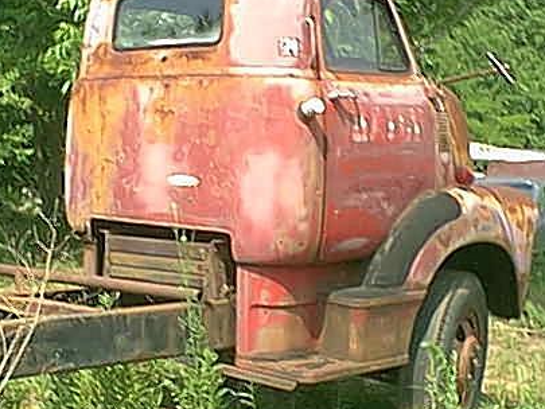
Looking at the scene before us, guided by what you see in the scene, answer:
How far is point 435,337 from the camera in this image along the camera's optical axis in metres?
7.09

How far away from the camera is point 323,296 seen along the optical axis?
6797mm

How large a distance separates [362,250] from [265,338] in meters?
0.75

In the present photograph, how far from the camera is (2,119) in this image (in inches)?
577

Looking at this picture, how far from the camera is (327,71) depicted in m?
6.71

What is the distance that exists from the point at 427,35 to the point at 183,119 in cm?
628

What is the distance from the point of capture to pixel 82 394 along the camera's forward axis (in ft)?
21.0

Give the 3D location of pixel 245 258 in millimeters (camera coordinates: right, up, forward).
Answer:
(-133, -270, 6522)

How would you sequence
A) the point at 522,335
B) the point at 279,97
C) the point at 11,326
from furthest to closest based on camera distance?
the point at 522,335, the point at 279,97, the point at 11,326

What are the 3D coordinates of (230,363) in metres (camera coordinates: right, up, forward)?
(-0.21, -0.79, 6.54)

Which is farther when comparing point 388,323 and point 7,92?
point 7,92

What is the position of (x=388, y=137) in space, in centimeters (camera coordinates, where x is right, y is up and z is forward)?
(62, 36, 702)

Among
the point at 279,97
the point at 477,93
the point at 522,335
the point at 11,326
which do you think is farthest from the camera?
the point at 477,93

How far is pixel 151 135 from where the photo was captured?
6.85m

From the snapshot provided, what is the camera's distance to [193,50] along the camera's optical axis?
6.83 m

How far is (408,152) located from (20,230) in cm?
947

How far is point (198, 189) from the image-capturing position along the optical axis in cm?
666

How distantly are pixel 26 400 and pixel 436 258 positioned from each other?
233 centimetres

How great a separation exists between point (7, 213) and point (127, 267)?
9.77 metres

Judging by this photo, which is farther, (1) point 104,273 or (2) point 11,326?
(1) point 104,273

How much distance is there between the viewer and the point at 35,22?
1364 cm

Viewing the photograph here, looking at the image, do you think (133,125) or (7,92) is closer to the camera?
(133,125)

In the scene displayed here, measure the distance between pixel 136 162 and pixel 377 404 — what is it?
2.21 m
